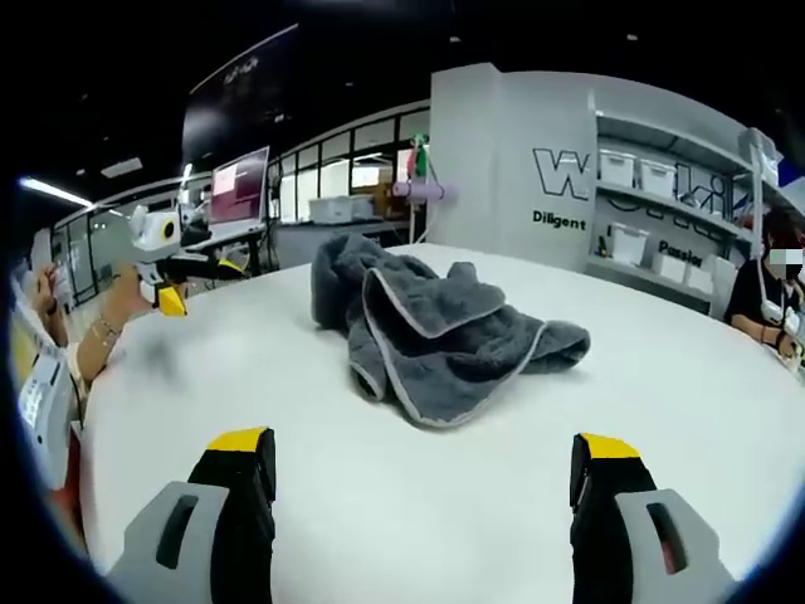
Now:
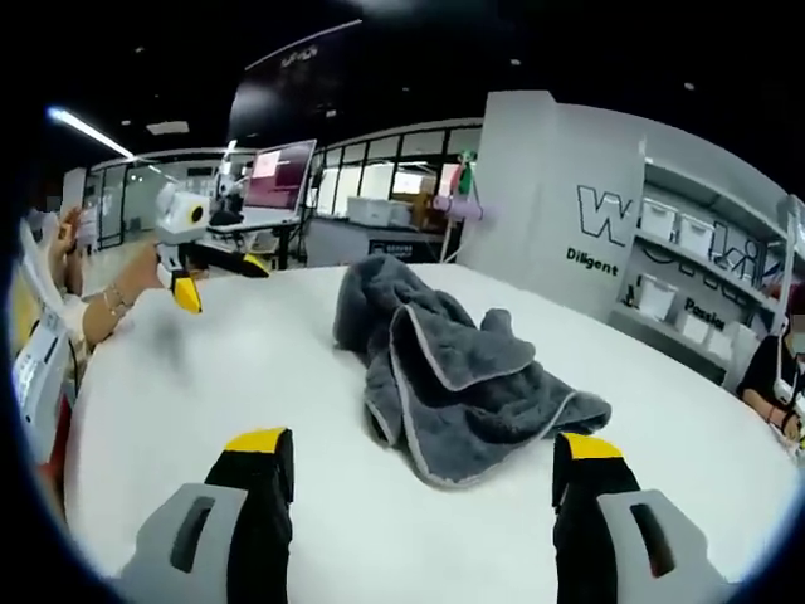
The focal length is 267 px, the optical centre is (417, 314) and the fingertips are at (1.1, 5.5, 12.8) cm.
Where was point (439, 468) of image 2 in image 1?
[429, 411]
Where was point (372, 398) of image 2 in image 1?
[355, 358]
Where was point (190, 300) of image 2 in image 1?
[175, 305]
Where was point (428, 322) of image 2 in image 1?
[394, 279]
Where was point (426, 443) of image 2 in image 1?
[413, 391]
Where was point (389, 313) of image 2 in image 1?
[359, 283]
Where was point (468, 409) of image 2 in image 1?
[448, 356]
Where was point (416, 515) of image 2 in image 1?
[413, 457]
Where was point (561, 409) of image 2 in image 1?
[537, 339]
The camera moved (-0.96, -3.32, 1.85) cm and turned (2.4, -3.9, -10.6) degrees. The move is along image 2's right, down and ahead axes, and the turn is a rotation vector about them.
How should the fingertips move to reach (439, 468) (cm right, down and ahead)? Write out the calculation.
Match in image 1: (429, 411)
Lens distortion: too large to triangulate
Estimated depth ≈ 18.9 cm
Right of the camera ≈ 1.8 cm
Down from the camera ≈ 12.4 cm
From the fingertips = (right, down, depth) - fingertips = (1.8, 12.4, 18.9) - (1.1, 5.5, 12.8) = (0.7, 6.9, 6.1) cm
Would closing now pinch that exact spot? no
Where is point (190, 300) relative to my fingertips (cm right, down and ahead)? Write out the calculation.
Match in image 1: (175, 305)
Lens distortion: too large to triangulate
Estimated depth ≈ 20.3 cm
Right of the camera ≈ -23.6 cm
Down from the camera ≈ -1.5 cm
From the fingertips = (right, down, depth) - fingertips = (-23.6, -1.5, 20.3) - (1.1, 5.5, 12.8) = (-24.7, -7.0, 7.5) cm
Would closing now pinch that exact spot? no
